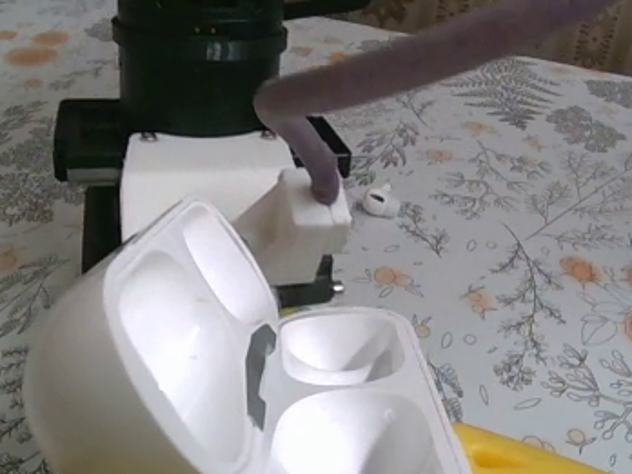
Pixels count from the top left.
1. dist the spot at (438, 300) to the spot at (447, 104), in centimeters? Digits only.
23.3
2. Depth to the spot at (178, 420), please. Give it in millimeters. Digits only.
57
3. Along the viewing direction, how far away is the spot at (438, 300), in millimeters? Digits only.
353
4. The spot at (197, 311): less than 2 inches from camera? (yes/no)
no
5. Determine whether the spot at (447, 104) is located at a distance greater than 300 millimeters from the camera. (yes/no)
yes
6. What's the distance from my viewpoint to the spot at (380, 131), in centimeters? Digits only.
49.5
